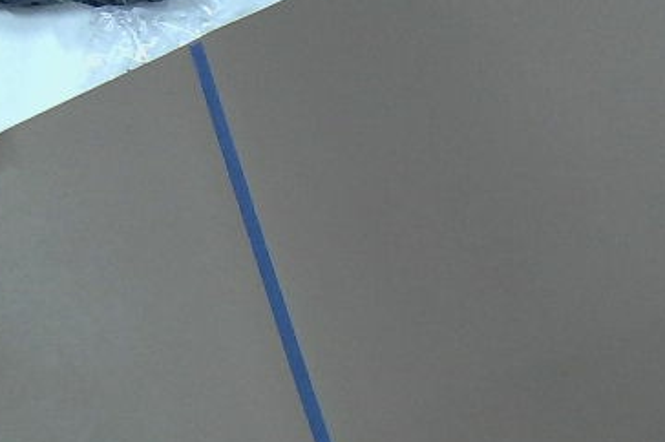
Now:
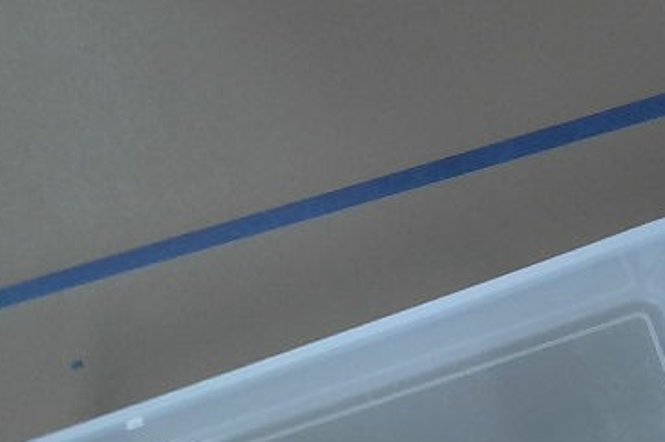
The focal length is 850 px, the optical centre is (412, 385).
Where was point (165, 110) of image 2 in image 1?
out of view
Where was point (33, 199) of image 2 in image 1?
out of view
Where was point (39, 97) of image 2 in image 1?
out of view
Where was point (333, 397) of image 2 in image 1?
out of view
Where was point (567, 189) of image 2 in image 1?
out of view
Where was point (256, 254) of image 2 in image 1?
out of view
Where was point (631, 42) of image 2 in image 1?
out of view
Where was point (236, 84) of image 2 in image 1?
out of view
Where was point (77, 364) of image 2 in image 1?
out of view
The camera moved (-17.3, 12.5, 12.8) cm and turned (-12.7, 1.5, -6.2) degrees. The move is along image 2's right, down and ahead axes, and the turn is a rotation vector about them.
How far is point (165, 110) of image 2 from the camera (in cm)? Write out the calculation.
Match in image 1: out of view, so can't triangulate
Estimated depth ≈ 41.4 cm
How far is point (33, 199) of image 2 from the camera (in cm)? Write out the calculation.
Match in image 1: out of view, so can't triangulate
Estimated depth ≈ 42.4 cm
